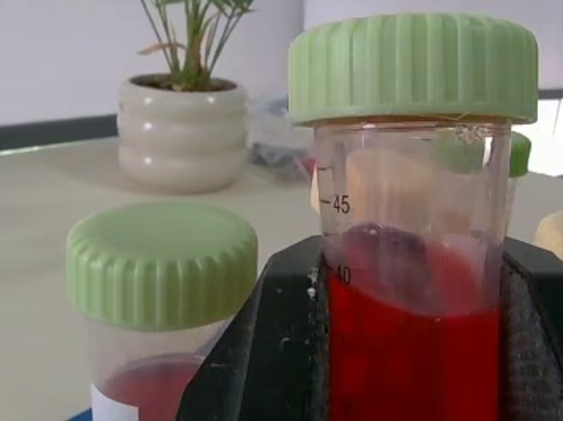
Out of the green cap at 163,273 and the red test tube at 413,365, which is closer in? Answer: red test tube
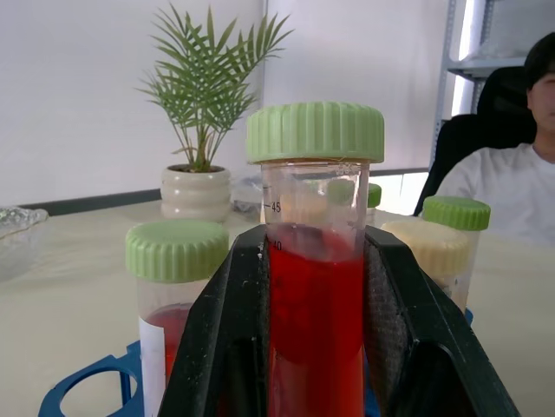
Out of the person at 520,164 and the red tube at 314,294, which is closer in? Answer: red tube
